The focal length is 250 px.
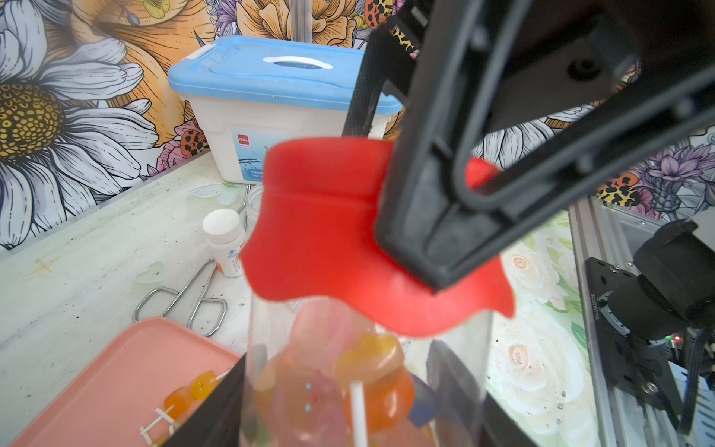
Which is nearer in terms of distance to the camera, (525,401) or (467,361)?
(467,361)

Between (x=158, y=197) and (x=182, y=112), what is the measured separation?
0.586ft

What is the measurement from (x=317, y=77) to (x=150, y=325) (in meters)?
0.374

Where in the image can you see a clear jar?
(271, 348)

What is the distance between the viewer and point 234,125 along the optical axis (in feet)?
1.260

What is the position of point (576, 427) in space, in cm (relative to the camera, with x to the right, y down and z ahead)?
(23.6, 20.7, 26.2)

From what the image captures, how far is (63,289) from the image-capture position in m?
0.314

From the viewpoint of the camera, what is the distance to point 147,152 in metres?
0.477

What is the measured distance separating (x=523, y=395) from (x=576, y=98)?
0.319m

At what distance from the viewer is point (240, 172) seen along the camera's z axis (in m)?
0.451

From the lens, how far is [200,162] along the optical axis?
0.514 metres

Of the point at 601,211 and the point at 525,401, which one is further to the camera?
the point at 601,211

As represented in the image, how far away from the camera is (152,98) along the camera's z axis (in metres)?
0.451

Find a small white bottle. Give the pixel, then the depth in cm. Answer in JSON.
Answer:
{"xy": [225, 240], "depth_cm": 29.7}

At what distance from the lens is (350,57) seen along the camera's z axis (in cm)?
46.2

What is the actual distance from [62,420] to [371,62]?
0.377 metres

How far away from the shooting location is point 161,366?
0.263 metres

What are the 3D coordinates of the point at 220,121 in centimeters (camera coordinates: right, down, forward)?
(-19.6, -13.4, 37.9)

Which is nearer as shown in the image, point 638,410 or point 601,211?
point 638,410
